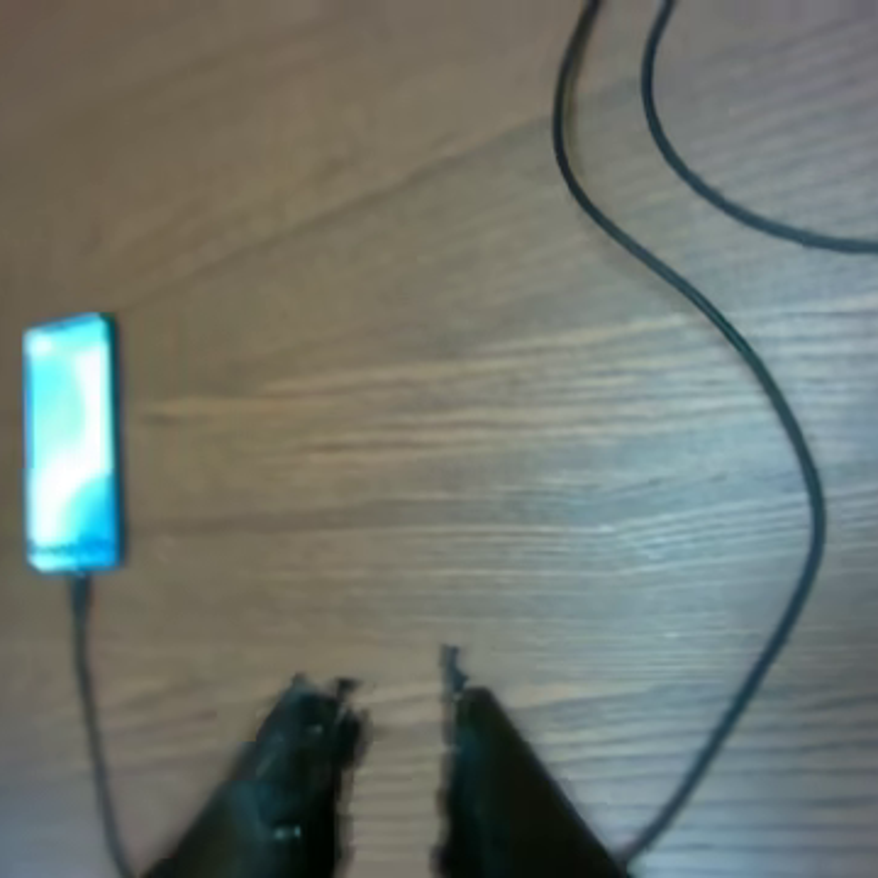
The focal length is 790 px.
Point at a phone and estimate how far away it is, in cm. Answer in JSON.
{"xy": [67, 345], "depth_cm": 51.0}
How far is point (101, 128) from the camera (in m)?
0.53
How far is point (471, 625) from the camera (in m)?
0.39
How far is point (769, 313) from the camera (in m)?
0.34
